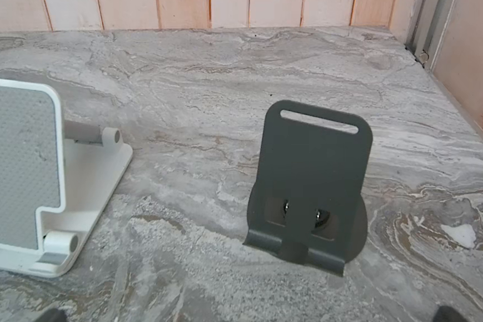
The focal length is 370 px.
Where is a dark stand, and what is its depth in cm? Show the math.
Location: (308, 181)
Edges: (256, 176), (362, 197)
Size in the image = sqrt((362 - 256)**2 + (197 - 176)**2) = 108 px
True size ~ 6.0 cm
Distance from the camera = focal length * true size / size in the image = 370 * 6.0 / 108 = 20.6 cm
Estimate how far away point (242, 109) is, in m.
0.356
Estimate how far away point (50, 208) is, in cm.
21.0
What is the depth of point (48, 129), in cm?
19.9
